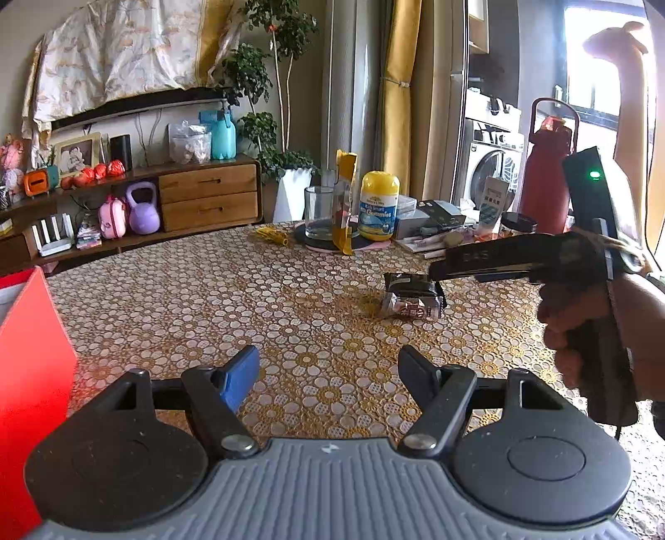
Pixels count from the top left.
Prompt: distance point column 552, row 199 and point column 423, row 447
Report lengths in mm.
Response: About 537 millimetres

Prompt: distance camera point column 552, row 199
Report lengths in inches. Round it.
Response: About 17 inches

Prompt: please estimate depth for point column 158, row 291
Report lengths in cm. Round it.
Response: About 35 centimetres

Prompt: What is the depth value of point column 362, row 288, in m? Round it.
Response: About 0.37 metres

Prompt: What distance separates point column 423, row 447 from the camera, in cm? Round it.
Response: About 6 centimetres

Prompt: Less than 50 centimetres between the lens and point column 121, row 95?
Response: No

